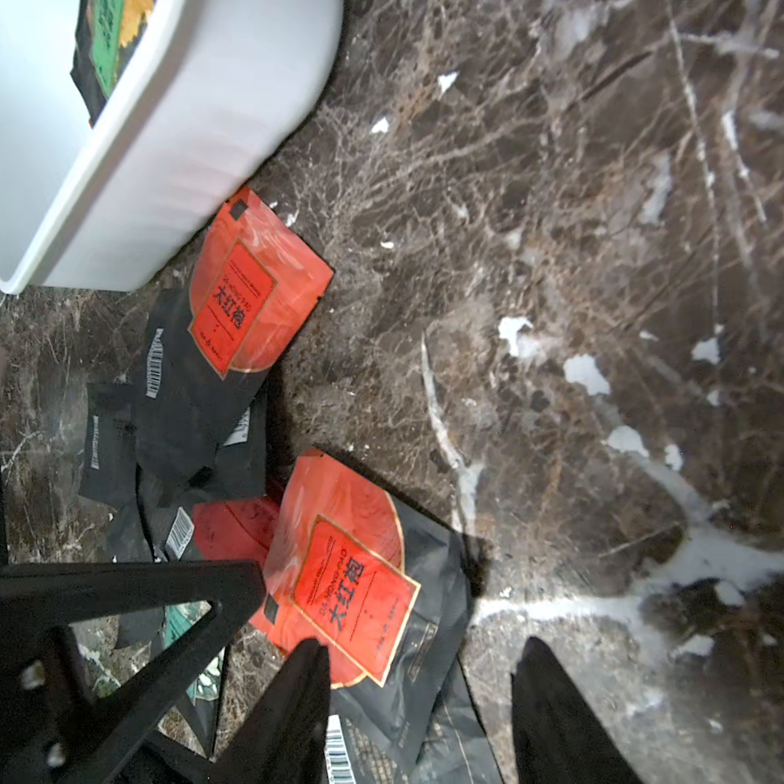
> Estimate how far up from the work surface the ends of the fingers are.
approximately 5.1 centimetres
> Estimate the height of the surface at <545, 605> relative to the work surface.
approximately 0.0 centimetres
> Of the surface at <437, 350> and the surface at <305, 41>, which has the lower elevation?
the surface at <437, 350>
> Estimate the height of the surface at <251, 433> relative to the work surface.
approximately 1.5 centimetres
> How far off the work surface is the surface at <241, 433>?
approximately 1.6 centimetres
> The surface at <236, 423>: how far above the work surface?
approximately 1.5 centimetres
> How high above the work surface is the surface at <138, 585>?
approximately 7.2 centimetres
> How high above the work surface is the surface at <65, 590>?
approximately 8.8 centimetres
